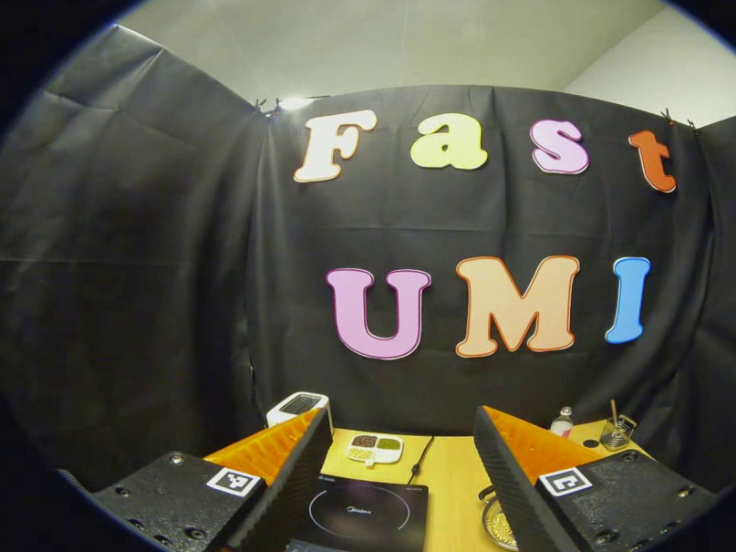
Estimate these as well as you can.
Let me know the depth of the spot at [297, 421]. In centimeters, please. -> 12.9 centimeters
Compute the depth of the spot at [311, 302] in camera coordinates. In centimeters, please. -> 91.0 centimeters
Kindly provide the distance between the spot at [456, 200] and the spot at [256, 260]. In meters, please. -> 0.688 meters
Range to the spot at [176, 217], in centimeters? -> 68.7 centimeters
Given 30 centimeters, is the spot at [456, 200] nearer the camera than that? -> No
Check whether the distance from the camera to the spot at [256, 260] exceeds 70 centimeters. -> Yes
